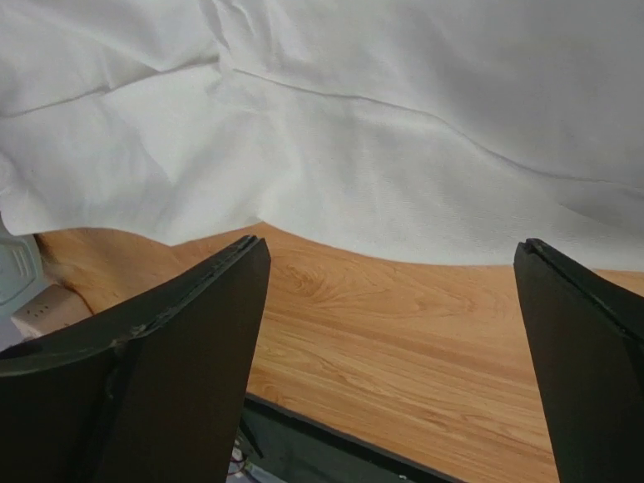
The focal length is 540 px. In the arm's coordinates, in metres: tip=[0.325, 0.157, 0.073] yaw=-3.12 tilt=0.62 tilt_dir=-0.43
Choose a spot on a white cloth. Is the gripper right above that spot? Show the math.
White cloth: at (418, 70)
Going straight down, the gripper lands at: (474, 152)
Gap right in the picture ≈ -0.021 m
Gap up in the picture ≈ 0.026 m
Picture right, in the arm's axes = (cos(yaw), sin(yaw)) = (cos(-3.12), sin(-3.12)) = (-1.000, -0.022)
Picture up, in the arm's axes = (-sin(yaw), cos(yaw)) = (0.022, -1.000)
Move = gap right · picture right + gap up · picture up = -0.021 · (-1.000, -0.022) + 0.026 · (0.022, -1.000) = (0.022, -0.026) m
Target = tip + move = (0.325, 0.157) + (0.022, -0.026) = (0.347, 0.131) m
Length of the move = √(0.022² + (-0.026)²) = 0.034 m
Lined up (within 0.02 m)? 0.034 ≥ 0.02, so no
